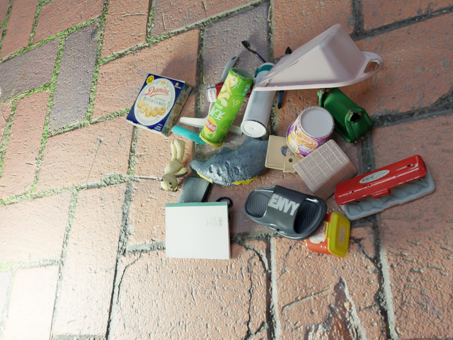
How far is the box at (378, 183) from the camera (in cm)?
100.8
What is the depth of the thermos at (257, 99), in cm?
123.3
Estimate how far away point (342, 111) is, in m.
1.050
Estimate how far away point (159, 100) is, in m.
1.468
